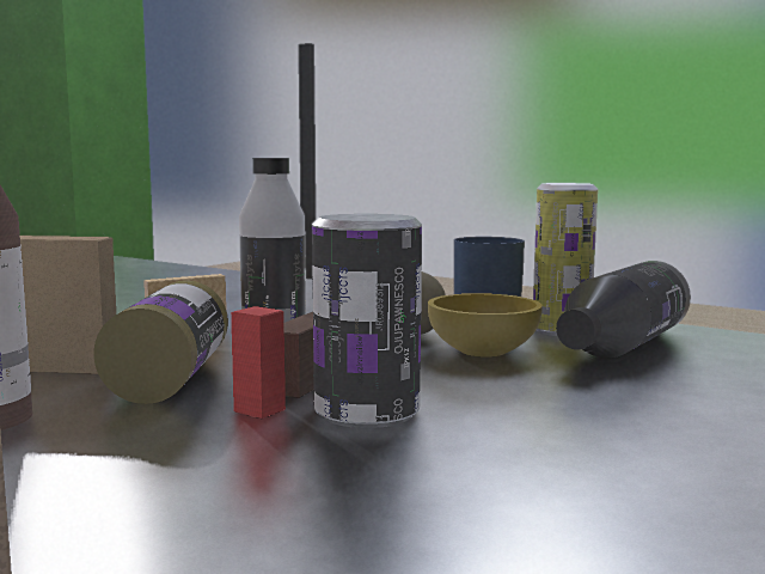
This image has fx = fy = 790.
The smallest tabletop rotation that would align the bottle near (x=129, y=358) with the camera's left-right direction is 89 deg.
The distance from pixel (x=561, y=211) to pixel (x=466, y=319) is 15.1 cm.
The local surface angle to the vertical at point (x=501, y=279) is 1 deg.
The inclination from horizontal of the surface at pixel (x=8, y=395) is 90 deg.
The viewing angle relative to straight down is 80 deg.
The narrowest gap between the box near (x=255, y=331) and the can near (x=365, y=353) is 1.9 cm.
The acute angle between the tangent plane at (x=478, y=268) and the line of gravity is 1 deg.
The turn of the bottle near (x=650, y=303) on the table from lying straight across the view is 53 deg.
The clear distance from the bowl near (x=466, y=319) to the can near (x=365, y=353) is 10.3 cm.
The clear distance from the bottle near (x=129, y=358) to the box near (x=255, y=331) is 3.3 cm.
